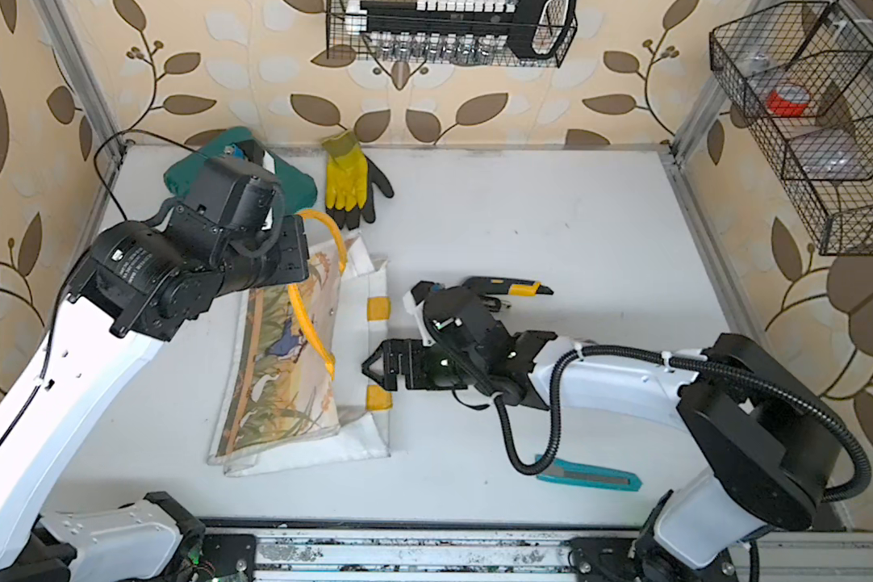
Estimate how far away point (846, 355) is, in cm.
84.7
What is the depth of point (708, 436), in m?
0.456
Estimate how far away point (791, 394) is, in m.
0.434
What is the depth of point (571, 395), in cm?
60.4
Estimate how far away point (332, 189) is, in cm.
114.1
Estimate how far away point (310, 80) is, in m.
1.130
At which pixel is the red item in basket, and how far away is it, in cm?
(788, 101), 81.9 cm
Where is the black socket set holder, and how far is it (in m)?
(535, 18), 0.848 m
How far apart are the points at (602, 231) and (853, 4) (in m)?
0.485
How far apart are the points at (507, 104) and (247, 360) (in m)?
0.696
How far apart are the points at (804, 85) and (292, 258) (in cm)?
81.6
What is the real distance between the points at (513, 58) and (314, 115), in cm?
44.7
